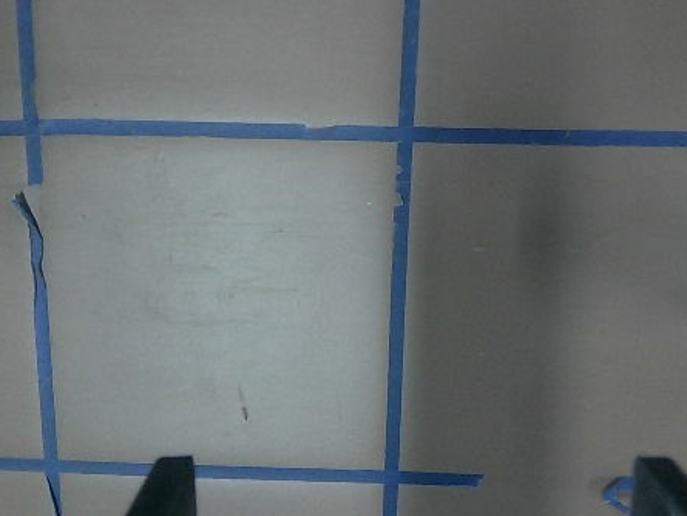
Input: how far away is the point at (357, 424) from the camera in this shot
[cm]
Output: 50 cm
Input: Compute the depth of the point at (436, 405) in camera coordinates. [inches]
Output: 19 in
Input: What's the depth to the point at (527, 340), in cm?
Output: 48 cm
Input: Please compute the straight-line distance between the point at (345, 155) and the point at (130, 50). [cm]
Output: 15 cm
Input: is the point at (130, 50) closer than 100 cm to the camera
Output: Yes
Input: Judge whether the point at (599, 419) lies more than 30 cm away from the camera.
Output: Yes
